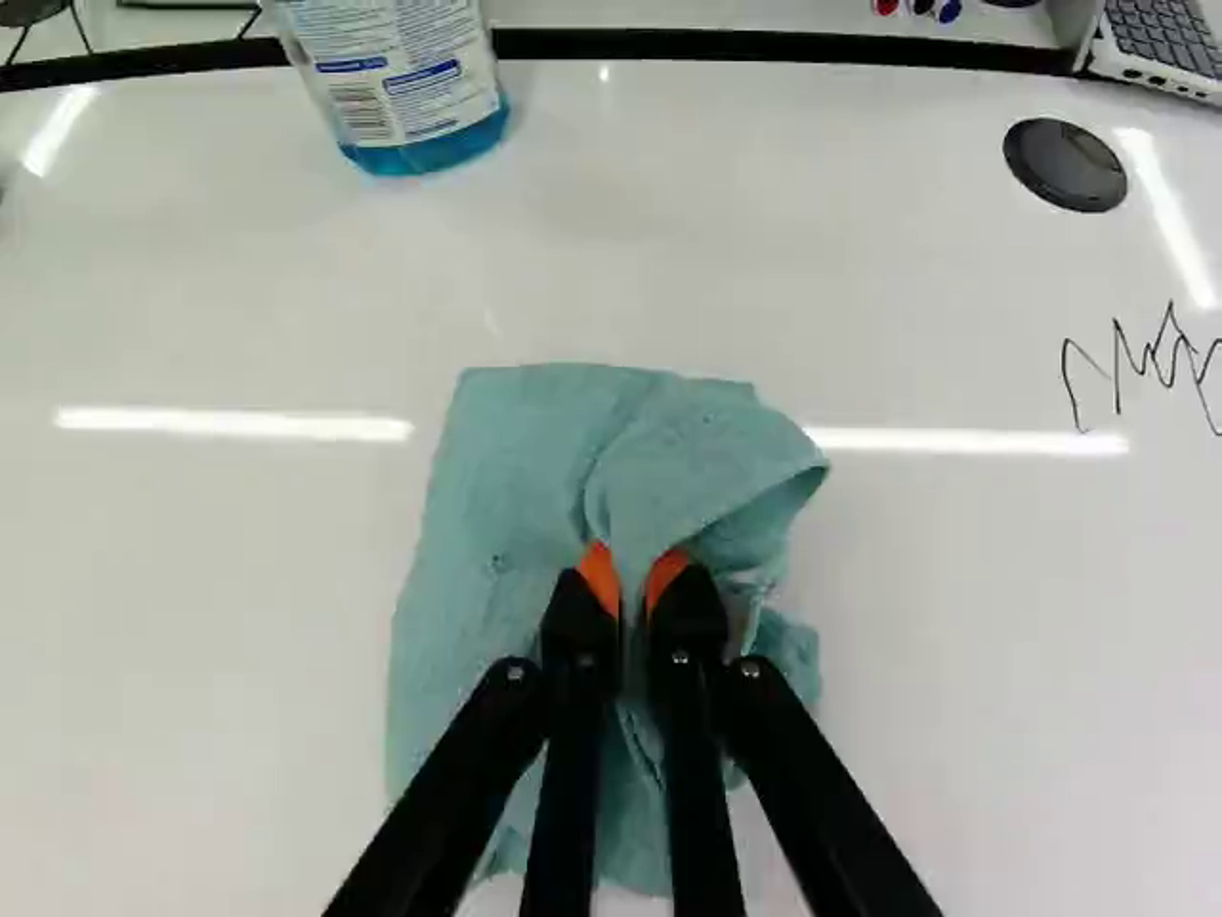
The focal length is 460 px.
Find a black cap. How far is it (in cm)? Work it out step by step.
Location: (1066, 169)
Endpoints: (1005, 137), (1127, 193)
Apparent size = √((1127 - 1005)² + (193 - 137)²) = 134 px
True size ≈ 9.2 cm
Depth = focal length · true size / apparent size = 460 · 9.2 / 134 = 31.6 cm
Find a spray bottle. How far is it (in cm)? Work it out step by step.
Location: (411, 77)
Endpoints: (310, 88), (501, 88)
Apparent size = 501 - 310 = 191 px
True size ≈ 10.5 cm
Depth = focal length · true size / apparent size = 460 · 10.5 / 191 = 25.3 cm
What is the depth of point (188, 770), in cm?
18.9
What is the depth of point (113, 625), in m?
0.209
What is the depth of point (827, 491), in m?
0.236
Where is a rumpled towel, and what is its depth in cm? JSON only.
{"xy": [485, 554], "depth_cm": 17.9}
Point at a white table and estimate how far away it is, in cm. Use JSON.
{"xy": [230, 610], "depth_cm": 21.2}
